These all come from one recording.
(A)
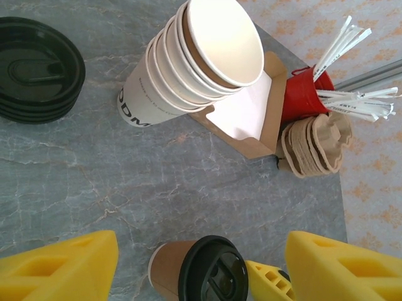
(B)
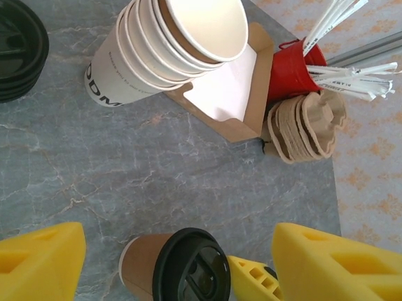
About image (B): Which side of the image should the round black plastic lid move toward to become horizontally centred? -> Right.
